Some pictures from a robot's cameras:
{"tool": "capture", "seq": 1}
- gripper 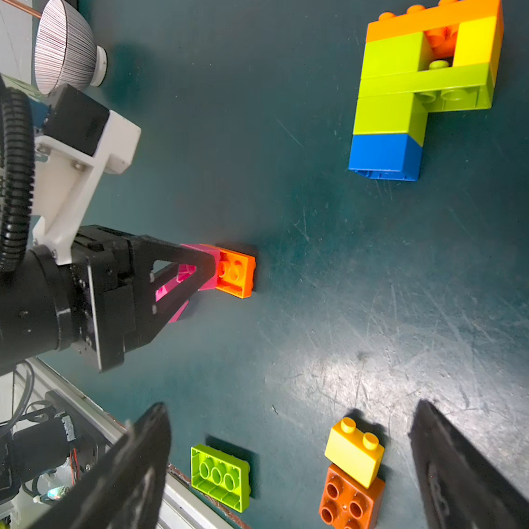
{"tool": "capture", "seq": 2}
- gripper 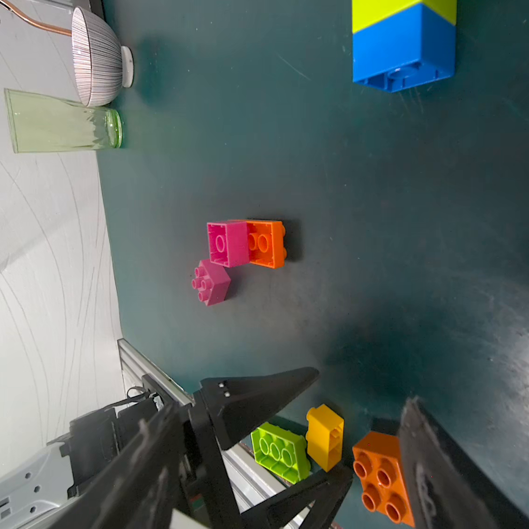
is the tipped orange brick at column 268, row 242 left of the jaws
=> yes
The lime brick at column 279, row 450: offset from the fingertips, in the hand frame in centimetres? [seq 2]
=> 0.6 cm to the left, 16.9 cm down, 9.6 cm forward
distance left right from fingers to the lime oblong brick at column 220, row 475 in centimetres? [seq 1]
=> 5.8 cm to the left
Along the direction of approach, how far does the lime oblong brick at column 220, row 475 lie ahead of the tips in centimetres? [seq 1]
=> 9.6 cm
